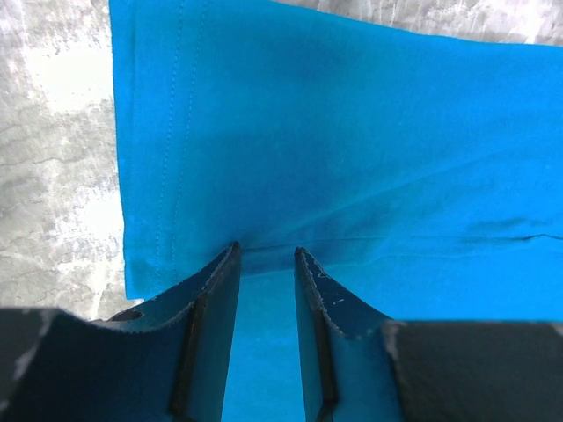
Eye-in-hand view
left or right to line up w/ the spread t-shirt located at (352, 132)?
right
find the forward offset of the spread t-shirt located at (352, 132) from the fingertips along the gripper's pointing direction
[millimetres] Digits only.
38
